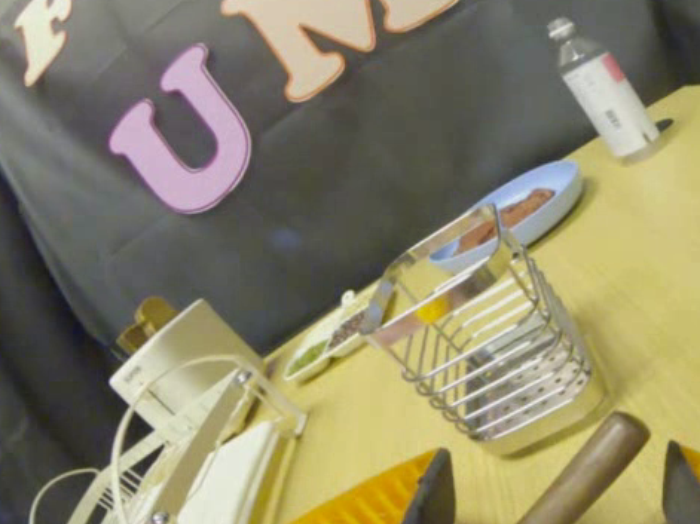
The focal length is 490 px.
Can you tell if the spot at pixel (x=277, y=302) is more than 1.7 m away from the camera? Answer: no
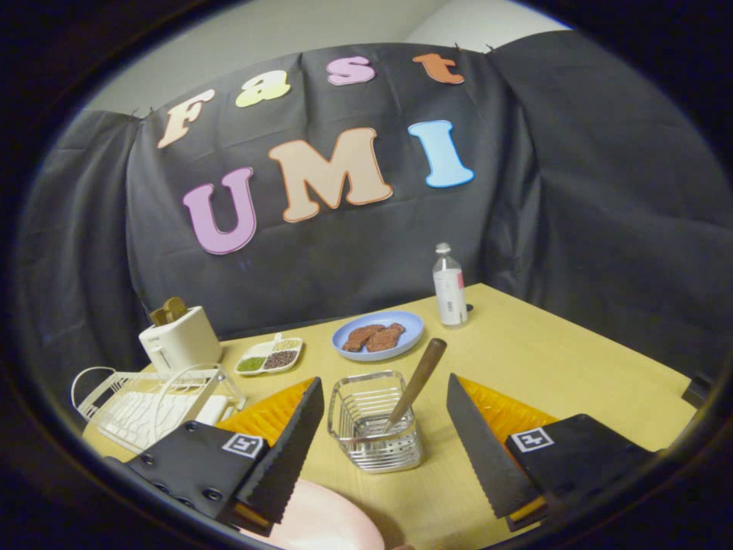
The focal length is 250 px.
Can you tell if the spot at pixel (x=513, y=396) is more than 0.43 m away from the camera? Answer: no
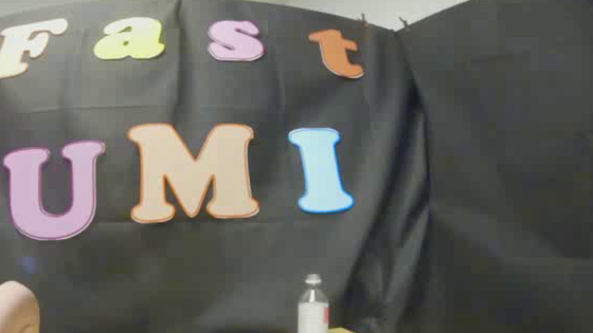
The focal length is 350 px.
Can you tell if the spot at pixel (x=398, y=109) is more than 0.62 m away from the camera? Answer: yes
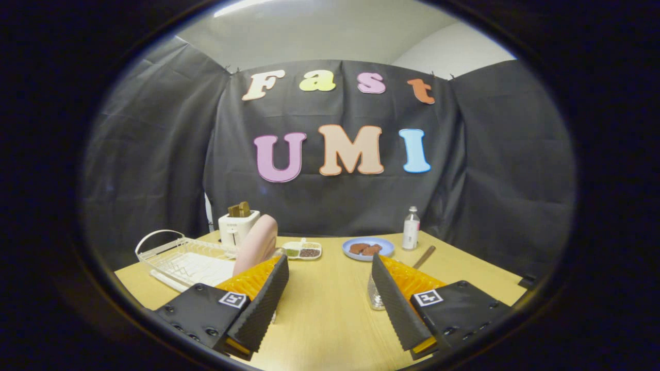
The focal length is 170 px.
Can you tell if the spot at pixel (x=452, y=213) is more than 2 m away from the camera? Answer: no
